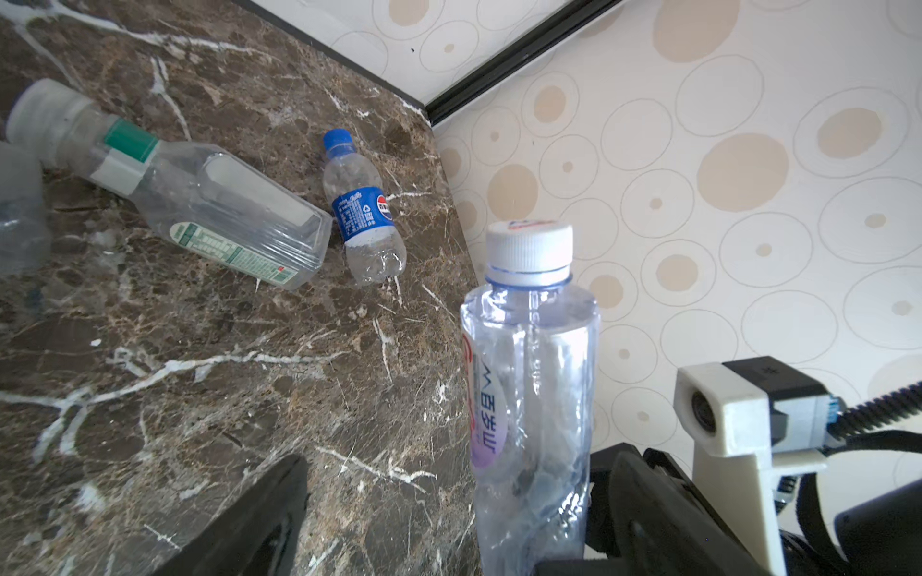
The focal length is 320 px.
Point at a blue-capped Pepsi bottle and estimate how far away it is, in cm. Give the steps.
Position in the image: (376, 250)
Edges: (334, 129), (384, 280)
Apparent size = sqrt((384 - 334)^2 + (280 - 129)^2) = 159 px
Actual size ≈ 15.9 cm
Depth = focal length * actual size / apparent size = 320 * 15.9 / 159 = 32.0 cm
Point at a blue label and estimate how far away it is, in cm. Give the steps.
Position in the image: (360, 209)
Edges: (355, 190), (368, 229)
Apparent size = sqrt((368 - 355)^2 + (229 - 190)^2) = 41 px
Actual size ≈ 4.0 cm
Depth = focal length * actual size / apparent size = 320 * 4.0 / 41 = 31.2 cm
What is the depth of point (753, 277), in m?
0.486
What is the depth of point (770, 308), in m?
0.483
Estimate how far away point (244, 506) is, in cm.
7.2
